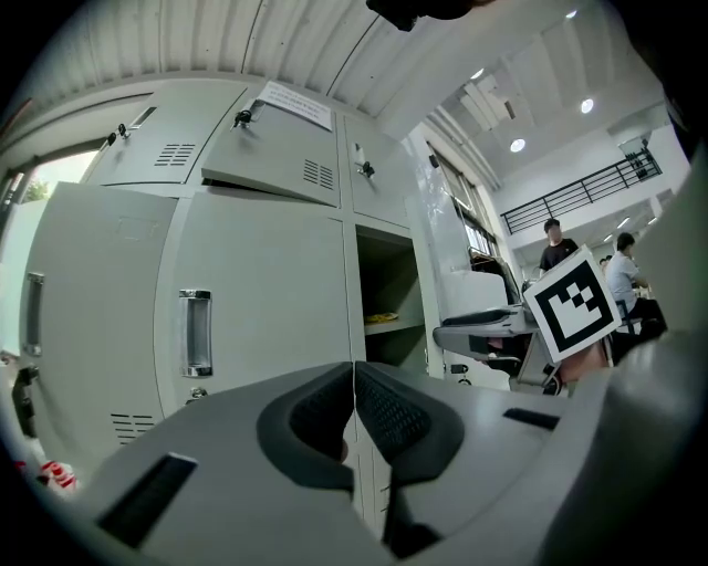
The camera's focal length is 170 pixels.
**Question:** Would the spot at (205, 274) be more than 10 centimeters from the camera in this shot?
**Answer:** Yes

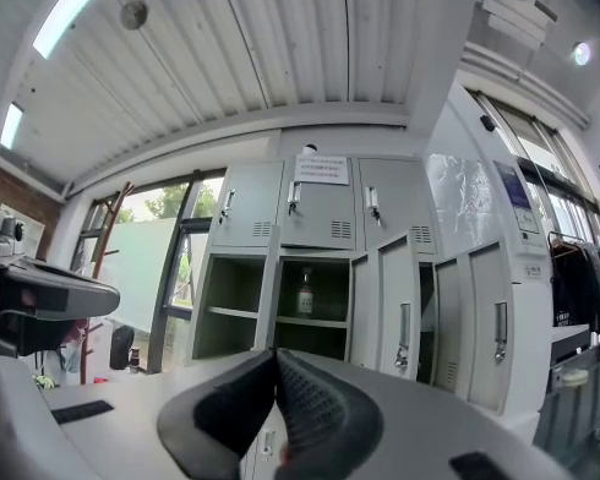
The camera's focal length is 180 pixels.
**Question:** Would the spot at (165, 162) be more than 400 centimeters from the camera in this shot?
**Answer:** No

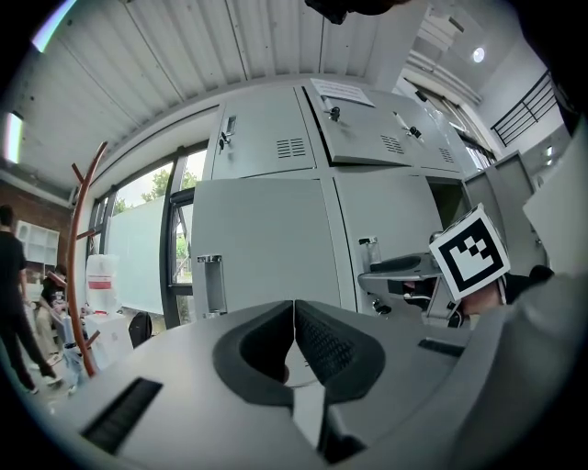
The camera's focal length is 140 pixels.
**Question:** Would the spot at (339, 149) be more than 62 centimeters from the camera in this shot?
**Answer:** No

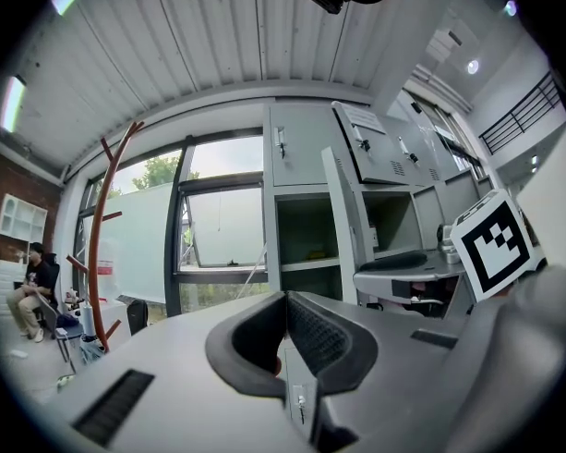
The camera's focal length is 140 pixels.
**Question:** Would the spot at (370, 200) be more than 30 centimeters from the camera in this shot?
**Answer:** Yes

